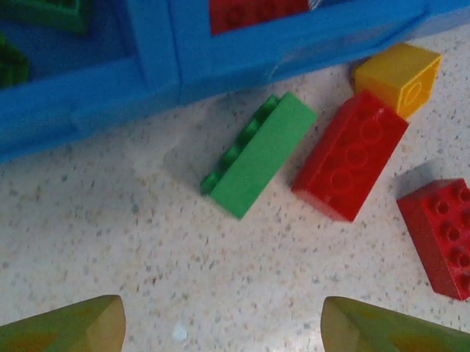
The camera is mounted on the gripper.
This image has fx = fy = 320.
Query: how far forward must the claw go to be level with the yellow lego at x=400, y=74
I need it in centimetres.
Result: 11.2 centimetres
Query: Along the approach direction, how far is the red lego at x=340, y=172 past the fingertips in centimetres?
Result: 8.7 centimetres
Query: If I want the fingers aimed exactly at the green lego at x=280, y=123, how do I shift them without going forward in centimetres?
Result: 2.7 centimetres to the right, then 3.5 centimetres up
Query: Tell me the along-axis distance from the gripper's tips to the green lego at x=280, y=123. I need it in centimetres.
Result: 8.3 centimetres
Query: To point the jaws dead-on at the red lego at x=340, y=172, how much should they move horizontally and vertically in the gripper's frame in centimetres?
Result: 6.1 centimetres to the right, then 0.9 centimetres up
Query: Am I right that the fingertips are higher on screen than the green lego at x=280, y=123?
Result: no
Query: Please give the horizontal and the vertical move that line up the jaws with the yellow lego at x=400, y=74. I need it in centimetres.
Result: 9.3 centimetres to the right, then 5.4 centimetres up
